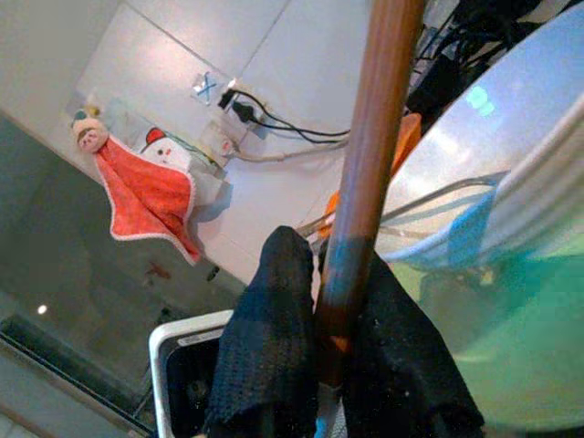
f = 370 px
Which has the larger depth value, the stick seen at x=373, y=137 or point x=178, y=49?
point x=178, y=49
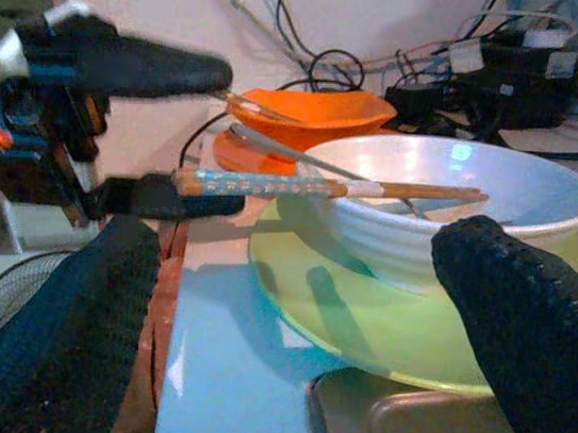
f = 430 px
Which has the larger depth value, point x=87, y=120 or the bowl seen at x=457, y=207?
bowl seen at x=457, y=207
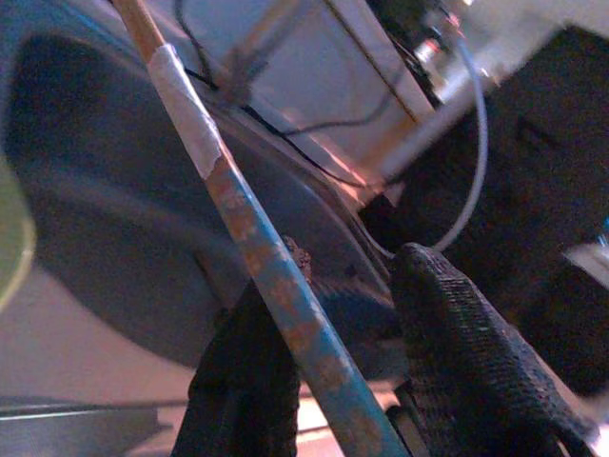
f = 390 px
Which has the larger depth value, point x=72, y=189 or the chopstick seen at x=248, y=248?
point x=72, y=189
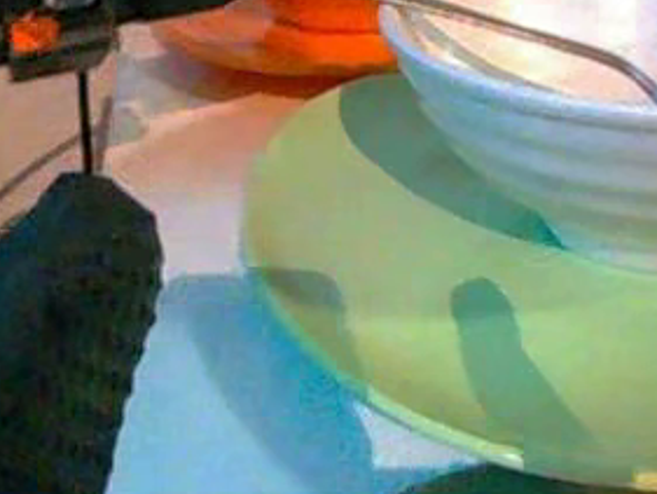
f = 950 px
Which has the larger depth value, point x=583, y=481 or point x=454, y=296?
point x=454, y=296
